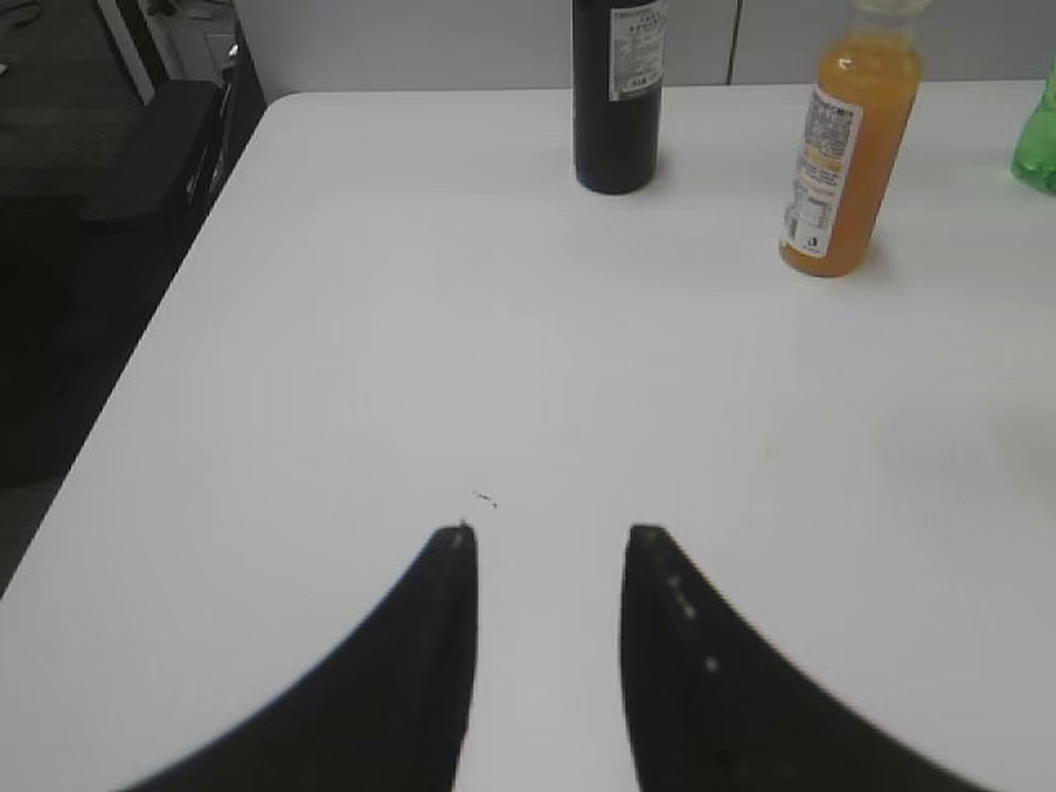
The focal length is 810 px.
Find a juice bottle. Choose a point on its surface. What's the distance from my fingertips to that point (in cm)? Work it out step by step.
Where the fingertips would meet: pixel (547, 589), depth ≈ 12.0 cm
Juice bottle: pixel (863, 98), depth ≈ 41.5 cm
Forward = object depth - fingertip depth = 41.5 - 12.0 = 29.5 cm
Right of the fingertips ≈ 16.6 cm
Down from the fingertips ≈ -17.1 cm
Total distance = sqrt(forward^2 + right^2 + down^2) = sqrt(29.5^2 + 16.6^2 + (-17.1)^2) = 37.9 cm
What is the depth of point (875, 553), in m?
0.379
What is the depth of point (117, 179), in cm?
65.2
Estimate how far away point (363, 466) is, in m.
0.430
